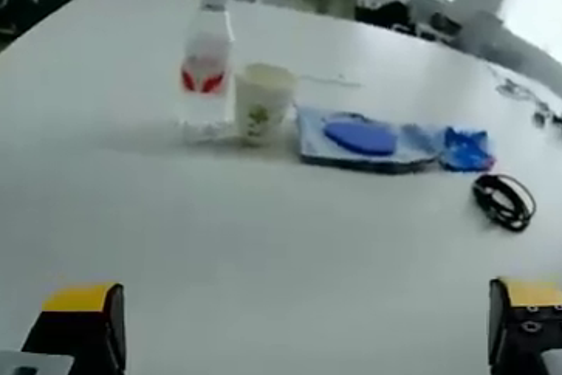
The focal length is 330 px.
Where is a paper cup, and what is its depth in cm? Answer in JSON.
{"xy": [262, 86], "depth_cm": 34.2}
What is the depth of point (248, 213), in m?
0.302
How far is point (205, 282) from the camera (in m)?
0.231
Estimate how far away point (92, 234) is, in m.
0.231
